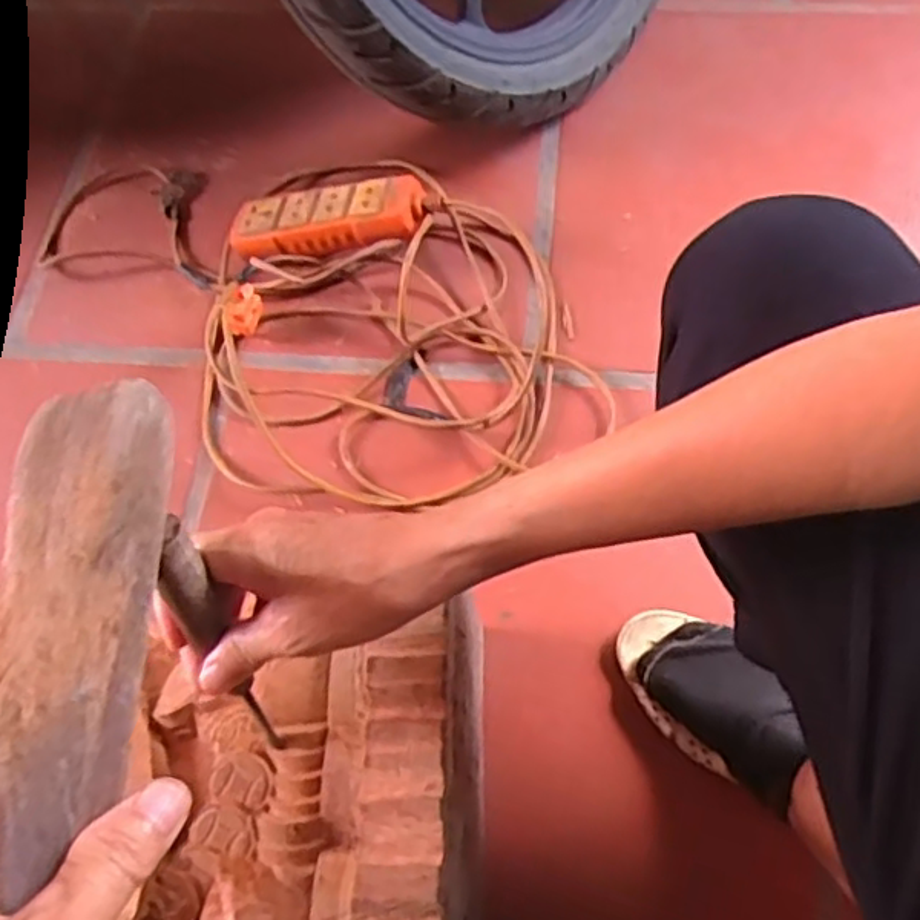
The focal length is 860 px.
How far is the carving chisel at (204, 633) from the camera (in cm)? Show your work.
Endpoints: (166, 514), (279, 749)
Real size ≈ 12.0 cm
Size in pixels = √((279 − 166)² + (749 − 514)²) = 261 px
Depth = focal length × real size / size in pixels = 860 × 12.0 / 261 = 39.5 cm
